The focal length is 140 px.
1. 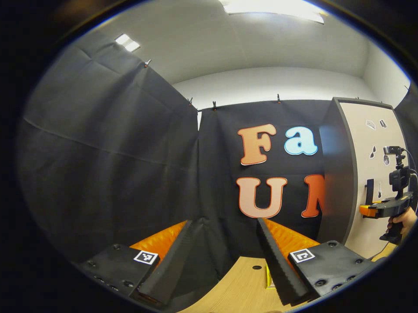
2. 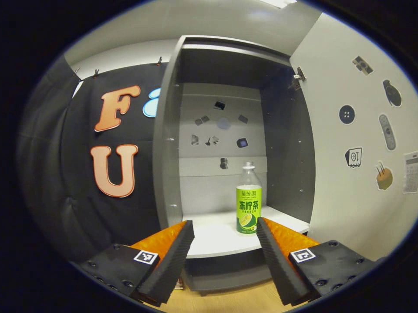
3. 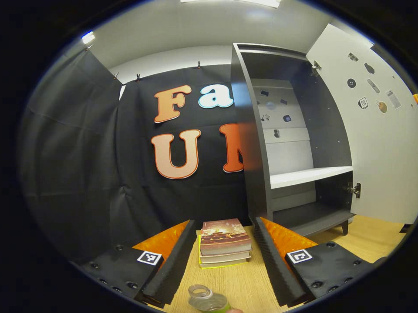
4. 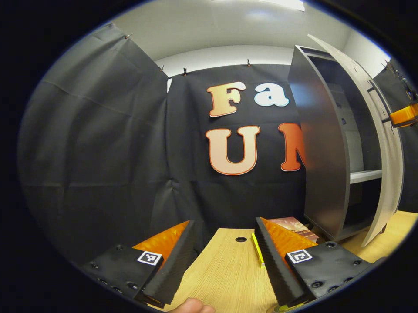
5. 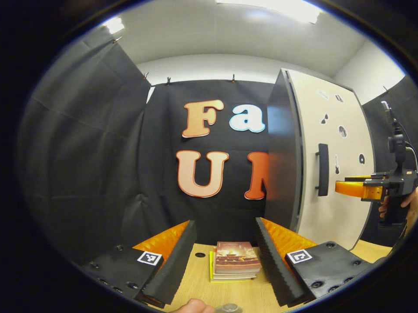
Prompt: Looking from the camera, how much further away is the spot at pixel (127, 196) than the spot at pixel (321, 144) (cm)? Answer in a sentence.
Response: Compared with the spot at pixel (321, 144), the spot at pixel (127, 196) is farther from the lens by 41.0 centimeters.

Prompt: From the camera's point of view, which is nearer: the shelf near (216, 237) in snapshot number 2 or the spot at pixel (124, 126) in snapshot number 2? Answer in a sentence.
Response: Looking at the shelf near (216, 237) in snapshot number 2 and the spot at pixel (124, 126) in snapshot number 2, what sits nearer the lens is the shelf near (216, 237) in snapshot number 2.

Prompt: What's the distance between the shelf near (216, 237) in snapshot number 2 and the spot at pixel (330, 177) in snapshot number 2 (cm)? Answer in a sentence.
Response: Measured in 3D, the distance from the shelf near (216, 237) in snapshot number 2 to the spot at pixel (330, 177) in snapshot number 2 is 32.5 centimeters.

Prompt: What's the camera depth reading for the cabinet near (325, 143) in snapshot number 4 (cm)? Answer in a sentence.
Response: In camera coordinates, the cabinet near (325, 143) in snapshot number 4 has a depth of 34.7 centimeters.

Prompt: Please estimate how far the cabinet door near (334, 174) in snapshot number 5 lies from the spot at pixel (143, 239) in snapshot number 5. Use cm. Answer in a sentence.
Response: Measured point to point, the cabinet door near (334, 174) in snapshot number 5 and the spot at pixel (143, 239) in snapshot number 5 are 105.7 centimeters apart.

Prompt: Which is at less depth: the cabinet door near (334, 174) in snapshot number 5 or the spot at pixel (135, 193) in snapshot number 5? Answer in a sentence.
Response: Of the cabinet door near (334, 174) in snapshot number 5 and the spot at pixel (135, 193) in snapshot number 5, the one in front from the camera's view is the cabinet door near (334, 174) in snapshot number 5.

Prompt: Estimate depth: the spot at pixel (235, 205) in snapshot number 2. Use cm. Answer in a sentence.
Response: The spot at pixel (235, 205) in snapshot number 2 appears at a camera distance of 51.4 centimeters.

